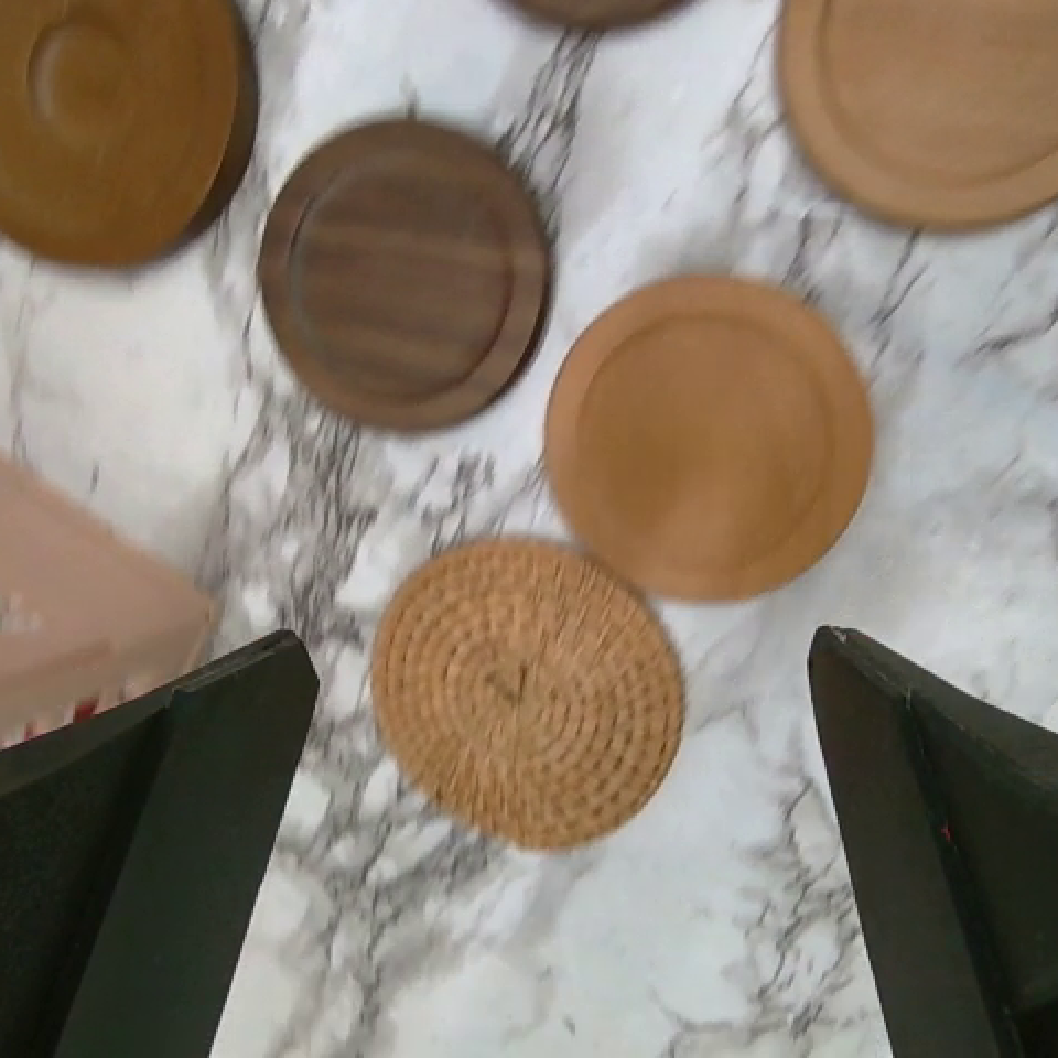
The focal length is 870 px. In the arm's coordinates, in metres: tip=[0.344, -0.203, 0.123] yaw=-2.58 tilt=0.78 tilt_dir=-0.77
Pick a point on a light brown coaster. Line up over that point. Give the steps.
Light brown coaster: at (962, 111)
Where the gripper would land: (654, 564)
Error right in the picture ≈ 0.077 m
Error up in the picture ≈ 0.115 m
Picture right, in the arm's axes = (cos(yaw), sin(yaw)) = (cos(-2.58), sin(-2.58)) = (-0.846, -0.533)
Picture up, in the arm's axes = (-sin(yaw), cos(yaw)) = (0.533, -0.846)
Move = error right × picture right + error up × picture up = 0.077 × (-0.846, -0.533) + 0.115 × (0.533, -0.846) = (-0.004, -0.138) m
Goal = tip + move = (0.344, -0.203) + (-0.004, -0.138) = (0.340, -0.341) m
Distance to move = √((-0.004)² + (-0.138)²) = 0.138 m
Lined up before moving (within 0.02 m)? 0.138 ≥ 0.02, so no
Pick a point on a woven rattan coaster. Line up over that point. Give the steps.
Woven rattan coaster: at (527, 677)
Where the gripper would land: (654, 564)
Error right in the picture ≈ -0.040 m
Error up in the picture ≈ -0.037 m
Picture right, in the arm's axes = (cos(yaw), sin(yaw)) = (cos(-2.58), sin(-2.58)) = (-0.846, -0.533)
Picture up, in the arm's axes = (-sin(yaw), cos(yaw)) = (0.533, -0.846)
Move = error right × picture right + error up × picture up = -0.040 × (-0.846, -0.533) + (-0.037) × (0.533, -0.846) = (0.014, 0.053) m
Goal = tip + move = (0.344, -0.203) + (0.014, 0.053) = (0.358, -0.150) m
Distance to move = √(0.014² + 0.053²) = 0.055 m
Lined up before moving (within 0.02 m)? 0.055 ≥ 0.02, so no
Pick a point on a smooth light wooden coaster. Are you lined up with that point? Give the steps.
Smooth light wooden coaster: at (95, 131)
Where the gripper would land: (654, 564)
Error right in the picture ≈ -0.170 m
Error up in the picture ≈ 0.130 m
Picture right, in the arm's axes = (cos(yaw), sin(yaw)) = (cos(-2.58), sin(-2.58)) = (-0.846, -0.533)
Picture up, in the arm's axes = (-sin(yaw), cos(yaw)) = (0.533, -0.846)
Move = error right × picture right + error up × picture up = -0.170 × (-0.846, -0.533) + 0.130 × (0.533, -0.846) = (0.213, -0.019) m
Goal = tip + move = (0.344, -0.203) + (0.213, -0.019) = (0.557, -0.222) m
Distance to move = √(0.213² + (-0.019)²) = 0.214 m
Lined up (within 0.02 m)? 0.214 ≥ 0.02, so no
